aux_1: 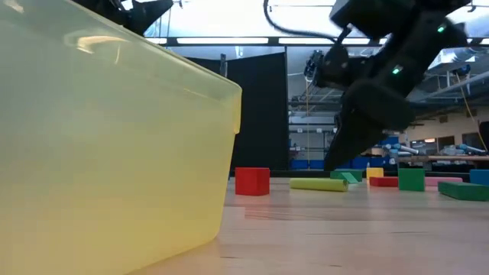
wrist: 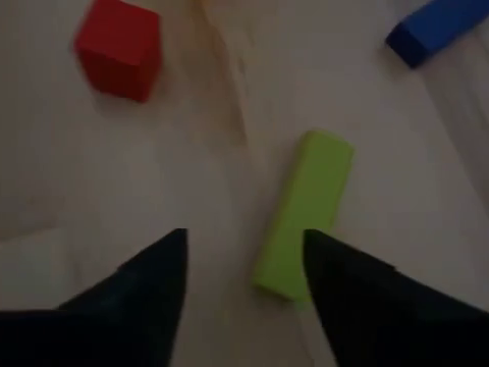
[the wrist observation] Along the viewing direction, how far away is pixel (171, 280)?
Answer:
7.8 cm
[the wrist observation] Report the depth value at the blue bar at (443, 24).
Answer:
18.7 cm
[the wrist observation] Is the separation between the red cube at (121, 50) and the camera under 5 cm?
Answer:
No
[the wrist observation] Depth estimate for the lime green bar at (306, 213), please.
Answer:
14.7 cm
